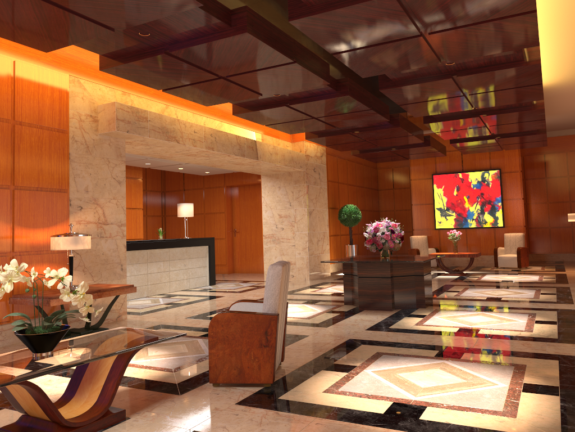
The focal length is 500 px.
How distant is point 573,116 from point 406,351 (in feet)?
39.4

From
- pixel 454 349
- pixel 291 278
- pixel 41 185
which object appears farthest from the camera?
pixel 291 278

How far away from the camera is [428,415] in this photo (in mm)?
3247

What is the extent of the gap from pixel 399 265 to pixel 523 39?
3.57 m

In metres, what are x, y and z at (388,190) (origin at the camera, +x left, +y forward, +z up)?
(-3.76, 18.54, 0.21)

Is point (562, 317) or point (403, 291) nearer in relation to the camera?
point (562, 317)

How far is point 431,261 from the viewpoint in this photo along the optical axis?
14.7 metres

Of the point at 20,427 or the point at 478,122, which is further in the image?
the point at 478,122

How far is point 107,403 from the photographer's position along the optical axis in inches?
128

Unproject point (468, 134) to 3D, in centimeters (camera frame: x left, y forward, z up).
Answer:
(-412, 1131, 139)

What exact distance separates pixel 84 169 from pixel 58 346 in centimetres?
407

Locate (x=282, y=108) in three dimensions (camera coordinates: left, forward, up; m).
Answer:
(0.08, 8.36, 1.46)

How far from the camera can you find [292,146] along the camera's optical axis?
12718mm

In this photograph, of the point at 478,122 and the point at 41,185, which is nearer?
the point at 41,185

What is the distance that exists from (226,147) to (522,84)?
16.9 feet

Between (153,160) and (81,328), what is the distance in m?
5.54

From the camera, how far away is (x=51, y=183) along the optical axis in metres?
6.47

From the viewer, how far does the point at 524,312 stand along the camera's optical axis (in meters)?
6.90

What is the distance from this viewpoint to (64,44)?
5288 mm

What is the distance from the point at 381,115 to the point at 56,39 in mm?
5729

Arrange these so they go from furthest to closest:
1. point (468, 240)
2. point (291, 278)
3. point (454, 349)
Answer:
point (468, 240)
point (291, 278)
point (454, 349)

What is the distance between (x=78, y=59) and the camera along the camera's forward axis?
7017 millimetres

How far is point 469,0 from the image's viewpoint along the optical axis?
4575 millimetres
